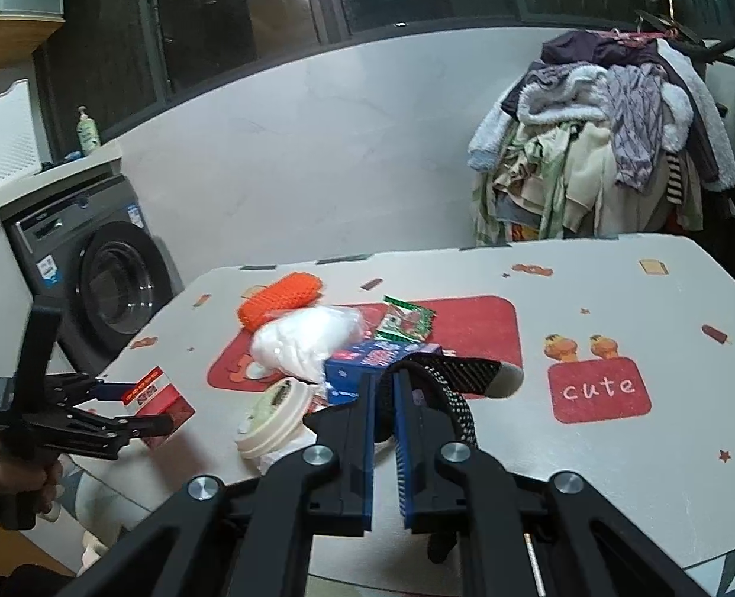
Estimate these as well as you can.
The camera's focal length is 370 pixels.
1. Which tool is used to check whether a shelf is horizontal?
A spirit level
2. camera distance: the table at pixel [648, 477] less than point [337, 144]? Reply YES or NO.
YES
3. Depth estimate for the front-loading washing machine at pixel [112, 285], please. I need it in cm. Number only.
109.8
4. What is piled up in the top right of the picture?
It is a bulky pile of hanging clothes.
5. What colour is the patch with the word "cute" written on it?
The patch with the word "cute" is red.
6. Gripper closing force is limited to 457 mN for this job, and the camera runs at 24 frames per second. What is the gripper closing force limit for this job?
457 mN
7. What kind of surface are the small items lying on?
They are lying on a pale tabletop decorated with small printed pictures.
